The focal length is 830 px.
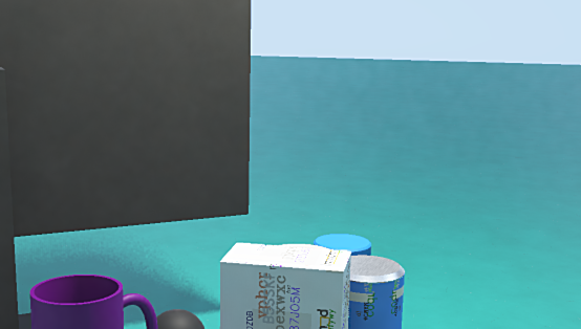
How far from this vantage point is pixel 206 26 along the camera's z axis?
829 mm

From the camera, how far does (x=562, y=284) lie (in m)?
1.050

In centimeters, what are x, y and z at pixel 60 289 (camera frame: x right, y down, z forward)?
(-19.3, 10.5, 69.9)

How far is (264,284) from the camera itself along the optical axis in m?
0.560

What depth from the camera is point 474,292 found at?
101.3cm

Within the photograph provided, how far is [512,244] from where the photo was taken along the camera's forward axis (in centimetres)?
122.1

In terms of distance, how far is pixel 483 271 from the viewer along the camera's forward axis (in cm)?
109.3

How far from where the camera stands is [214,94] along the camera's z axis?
0.846 meters

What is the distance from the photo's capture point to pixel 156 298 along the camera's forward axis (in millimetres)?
974

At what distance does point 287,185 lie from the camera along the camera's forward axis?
5.162 ft
